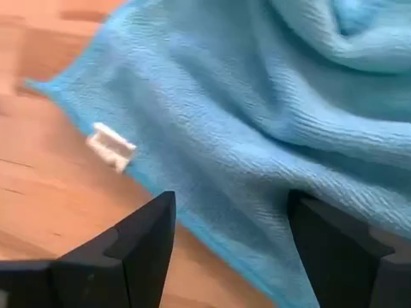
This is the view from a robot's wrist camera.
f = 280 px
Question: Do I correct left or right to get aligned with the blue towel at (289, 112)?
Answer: Going by the photo, right.

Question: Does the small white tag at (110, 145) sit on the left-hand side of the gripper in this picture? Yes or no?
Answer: Yes.

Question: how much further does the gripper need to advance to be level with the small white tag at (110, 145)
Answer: 2.7 centimeters ahead.

